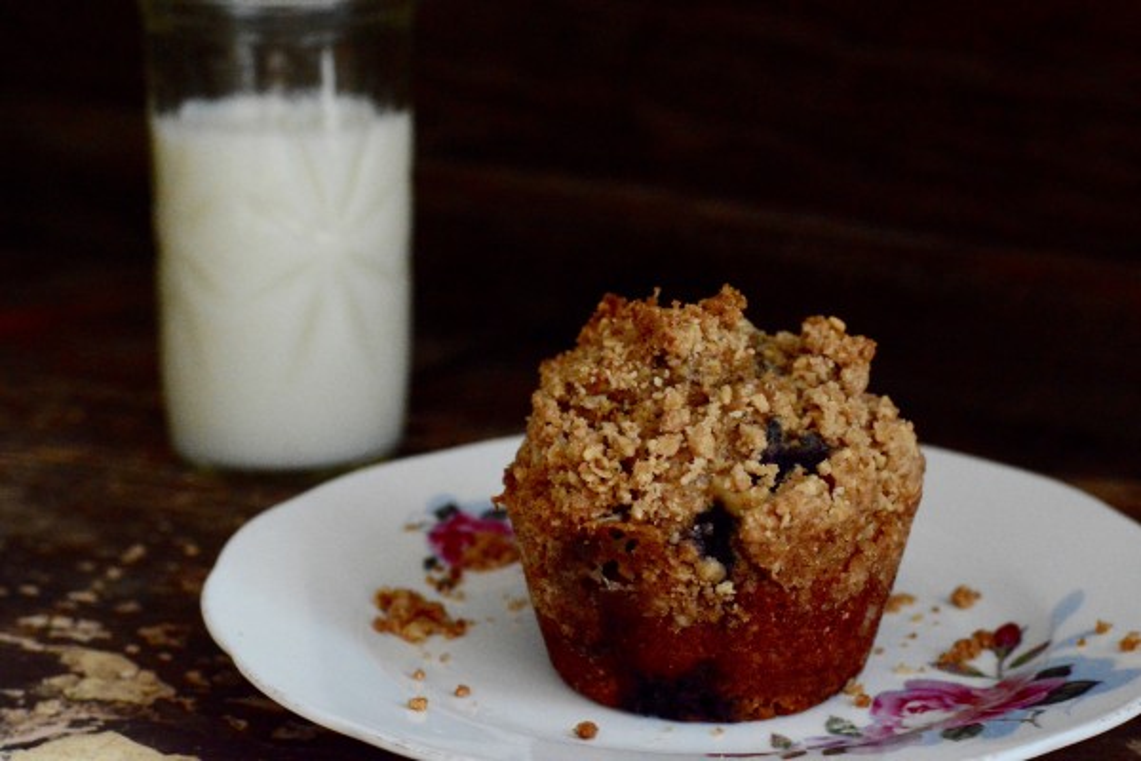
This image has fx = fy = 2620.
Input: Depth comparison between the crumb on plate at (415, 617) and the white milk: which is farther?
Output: The white milk.
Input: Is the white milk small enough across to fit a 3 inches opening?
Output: Yes.
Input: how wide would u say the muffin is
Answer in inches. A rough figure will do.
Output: 3 inches.
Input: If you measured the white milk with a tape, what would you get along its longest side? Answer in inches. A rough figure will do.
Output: 3 inches.
